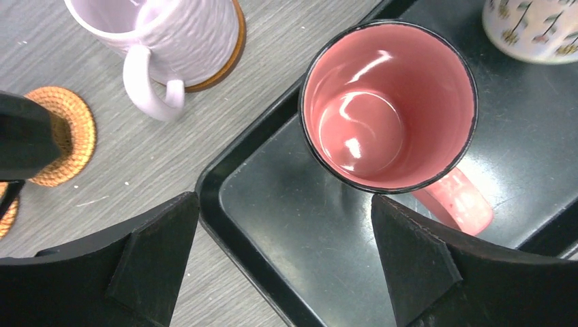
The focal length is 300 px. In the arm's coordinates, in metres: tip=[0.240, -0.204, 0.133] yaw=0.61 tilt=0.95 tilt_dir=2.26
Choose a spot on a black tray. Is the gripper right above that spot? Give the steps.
Black tray: pixel (285, 221)
Going straight down, the gripper lands at: (301, 194)
Gap right in the image ≈ -0.014 m
Gap up in the image ≈ -0.023 m
Image right, in the arm's axes = (cos(yaw), sin(yaw)) = (cos(0.61), sin(0.61)) = (0.820, 0.573)
Image up, in the arm's axes = (-sin(yaw), cos(yaw)) = (-0.573, 0.820)
Move = gap right * image right + gap up * image up = -0.014 * (0.820, 0.573) + (-0.023) * (-0.573, 0.820) = (0.002, -0.027) m
Target = tip + move = (0.240, -0.204) + (0.002, -0.027) = (0.242, -0.231) m
Distance to move = sqrt(0.002^2 + (-0.027)^2) = 0.027 m
Lined up (within 0.02 m)? 0.027 >= 0.02, so no
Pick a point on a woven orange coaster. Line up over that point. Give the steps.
Woven orange coaster: pixel (71, 115)
Going straight down, the gripper lands at: (301, 194)
Gap right in the image ≈ -0.225 m
Gap up in the image ≈ 0.078 m
Image right, in the arm's axes = (cos(yaw), sin(yaw)) = (cos(0.61), sin(0.61)) = (0.820, 0.573)
Image up, in the arm's axes = (-sin(yaw), cos(yaw)) = (-0.573, 0.820)
Move = gap right * image right + gap up * image up = -0.225 * (0.820, 0.573) + 0.078 * (-0.573, 0.820) = (-0.229, -0.065) m
Target = tip + move = (0.240, -0.204) + (-0.229, -0.065) = (0.011, -0.269) m
Distance to move = sqrt((-0.229)^2 + (-0.065)^2) = 0.238 m
Lined up already (within 0.02 m)? 0.238 >= 0.02, so no
